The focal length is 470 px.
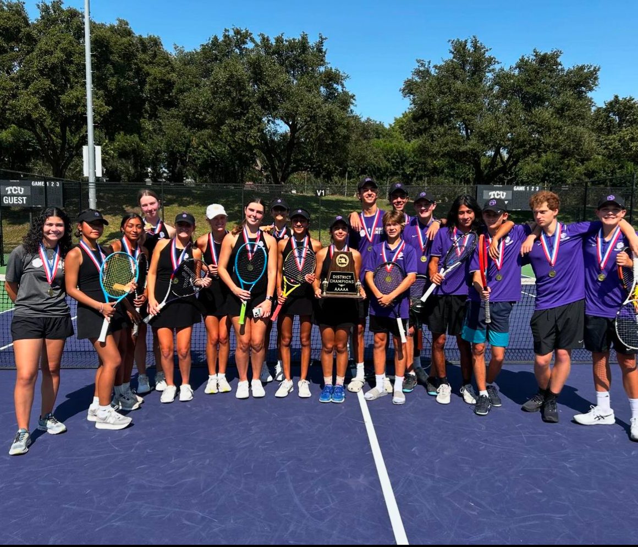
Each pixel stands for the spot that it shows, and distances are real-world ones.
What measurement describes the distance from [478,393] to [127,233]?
3.84m

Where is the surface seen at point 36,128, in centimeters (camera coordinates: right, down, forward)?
(-1451, -743, 2409)

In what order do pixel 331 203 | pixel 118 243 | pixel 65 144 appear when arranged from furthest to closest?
pixel 65 144
pixel 331 203
pixel 118 243

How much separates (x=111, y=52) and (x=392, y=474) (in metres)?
28.3

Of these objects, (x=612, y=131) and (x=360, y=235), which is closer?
(x=360, y=235)

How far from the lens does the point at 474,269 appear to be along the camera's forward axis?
4.59 m

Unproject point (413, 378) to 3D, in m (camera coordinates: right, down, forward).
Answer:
(1.06, 1.19, 5.29)

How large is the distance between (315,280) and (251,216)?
0.91 m

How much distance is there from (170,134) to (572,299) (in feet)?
99.7

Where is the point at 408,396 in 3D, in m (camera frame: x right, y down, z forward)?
(0.96, 1.32, 5.04)

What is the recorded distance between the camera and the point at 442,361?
494 cm

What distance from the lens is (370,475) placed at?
11.3ft

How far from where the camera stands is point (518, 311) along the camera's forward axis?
30.8ft

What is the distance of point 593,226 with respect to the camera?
4.24 metres

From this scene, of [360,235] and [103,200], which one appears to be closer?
[360,235]

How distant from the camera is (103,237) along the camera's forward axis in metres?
19.9

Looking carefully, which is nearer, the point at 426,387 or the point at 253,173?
the point at 426,387

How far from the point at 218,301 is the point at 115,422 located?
4.85ft

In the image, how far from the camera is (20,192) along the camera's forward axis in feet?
47.8

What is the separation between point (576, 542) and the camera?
2.77m

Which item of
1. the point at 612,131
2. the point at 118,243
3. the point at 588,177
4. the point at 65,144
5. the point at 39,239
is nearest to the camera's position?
the point at 39,239

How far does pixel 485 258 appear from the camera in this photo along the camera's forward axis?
455 centimetres

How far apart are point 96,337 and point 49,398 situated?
67cm
